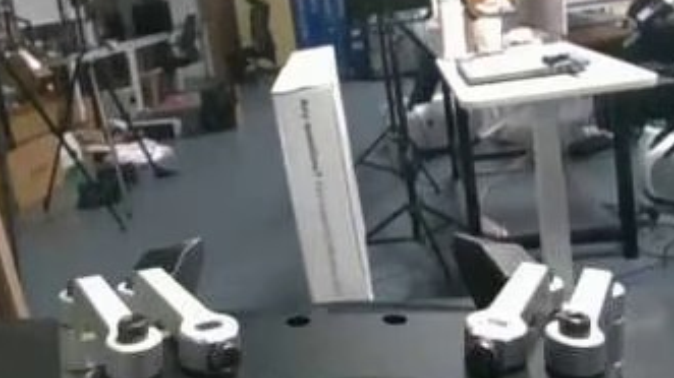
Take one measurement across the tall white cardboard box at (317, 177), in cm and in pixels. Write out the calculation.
Actual span ≈ 12.0 cm
Opposite edges: (289, 182), (353, 171)
Span in the image = √((353 − 289)² + (182 − 171)²) = 65 px
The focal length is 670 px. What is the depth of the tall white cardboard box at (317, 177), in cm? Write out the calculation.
Depth = focal length × actual span ÷ span in the image = 670 × 12.0 ÷ 65 = 123.7 cm
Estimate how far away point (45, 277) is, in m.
2.918
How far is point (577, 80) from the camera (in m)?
1.319
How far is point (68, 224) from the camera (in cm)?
357.8
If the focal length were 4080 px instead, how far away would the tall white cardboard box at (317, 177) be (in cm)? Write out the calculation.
Depth = focal length × actual span ÷ span in the image = 4080 × 12.0 ÷ 65 = 753.2 cm
